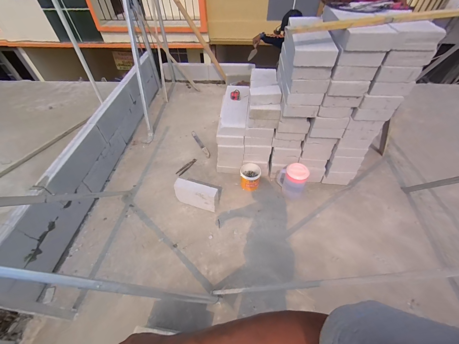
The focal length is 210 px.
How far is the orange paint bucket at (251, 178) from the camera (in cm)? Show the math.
Edges: (250, 162), (250, 191)
True size ≈ 22.5 cm
Size in pixels = 191 - 162 = 29 px
Distance from the camera = focal length * true size / size in pixels = 210 * 22.5 / 29 = 162.9 cm
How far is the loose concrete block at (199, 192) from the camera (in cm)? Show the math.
Edges: (173, 187), (218, 201)
True size ≈ 32.5 cm
Size in pixels = sqrt((218 - 173)^2 + (201 - 187)^2) = 47 px
Distance from the camera = focal length * true size / size in pixels = 210 * 32.5 / 47 = 145.2 cm
